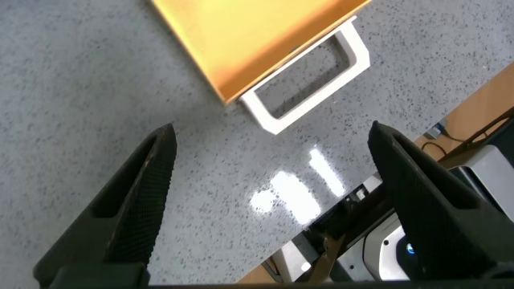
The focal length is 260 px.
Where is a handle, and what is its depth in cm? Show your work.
Pixel: (274, 124)
Opposite edges: (255, 117), (361, 41)
Size in pixels = sqrt((361 - 255)**2 + (117 - 41)**2) = 130 px
Real size ~ 14.5 cm
Depth = focal length * real size / size in pixels = 260 * 14.5 / 130 = 29.0 cm
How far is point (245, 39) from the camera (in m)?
0.31
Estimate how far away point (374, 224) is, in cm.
38.4
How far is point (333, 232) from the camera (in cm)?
48.1
